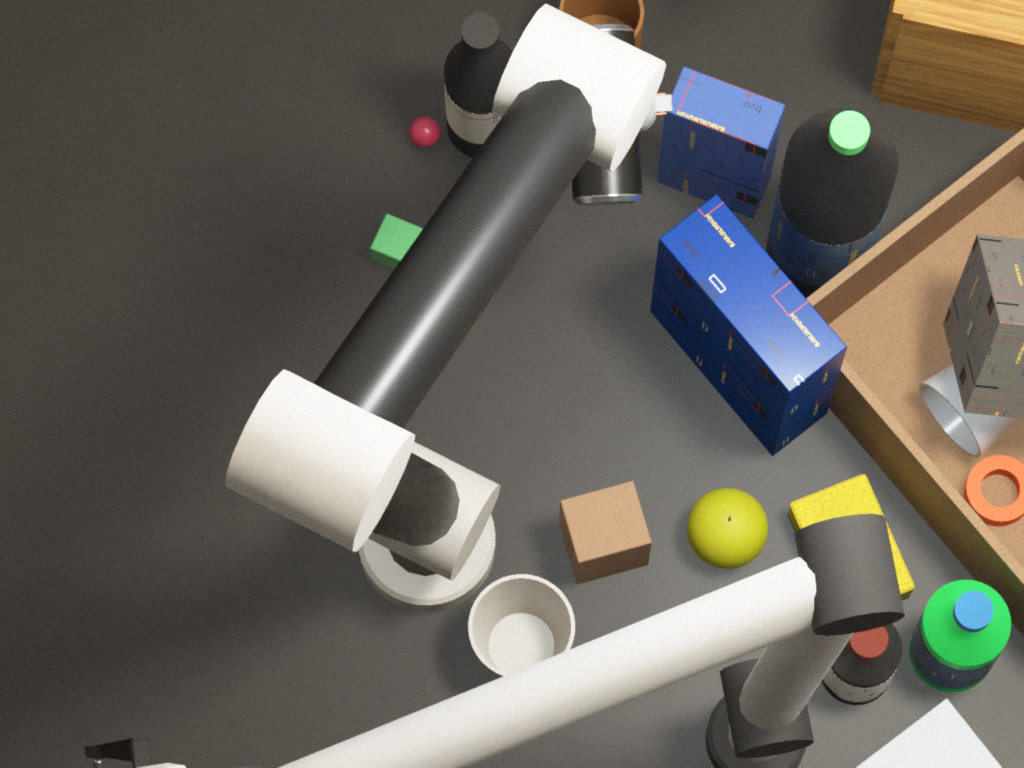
Input: depth of the bottle near x=959, y=635
Output: about 309 centimeters
Input: depth of the block near x=393, y=240
Output: about 328 centimeters
Input: depth of the ball near x=424, y=132
Output: about 331 centimeters
Input: depth of the surface at x=561, y=522
Output: about 322 centimeters
Input: depth of the surface at x=954, y=446
Output: about 327 centimeters
